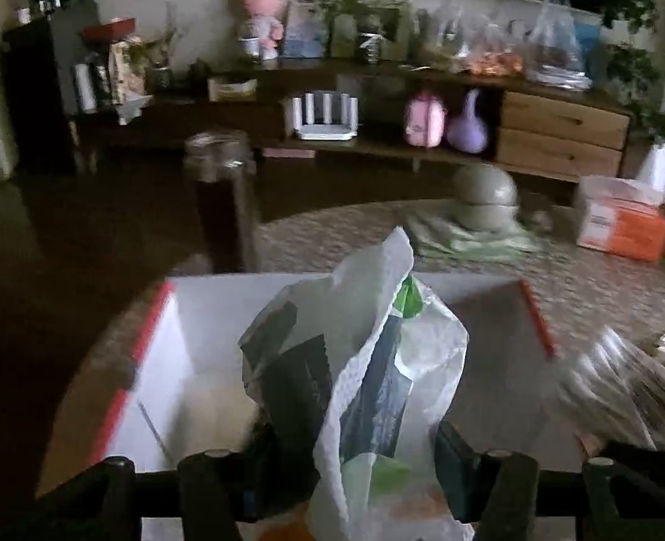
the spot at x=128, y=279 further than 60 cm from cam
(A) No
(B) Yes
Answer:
B
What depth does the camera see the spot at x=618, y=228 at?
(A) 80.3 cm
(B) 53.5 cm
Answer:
B
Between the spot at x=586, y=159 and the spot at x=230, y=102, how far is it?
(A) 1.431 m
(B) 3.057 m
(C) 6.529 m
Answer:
A
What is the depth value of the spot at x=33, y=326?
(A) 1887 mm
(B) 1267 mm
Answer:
B
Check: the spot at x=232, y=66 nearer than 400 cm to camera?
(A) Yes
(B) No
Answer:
A
